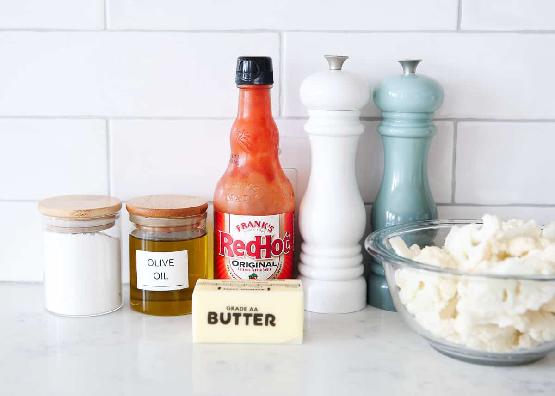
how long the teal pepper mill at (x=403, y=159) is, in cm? 20 cm
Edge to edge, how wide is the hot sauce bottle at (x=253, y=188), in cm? 6 cm
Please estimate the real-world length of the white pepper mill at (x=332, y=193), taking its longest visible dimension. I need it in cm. 20 cm
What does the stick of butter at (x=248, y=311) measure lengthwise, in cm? 8 cm
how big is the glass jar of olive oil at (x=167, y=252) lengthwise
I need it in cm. 9 cm
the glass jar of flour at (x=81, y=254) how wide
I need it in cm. 6 cm
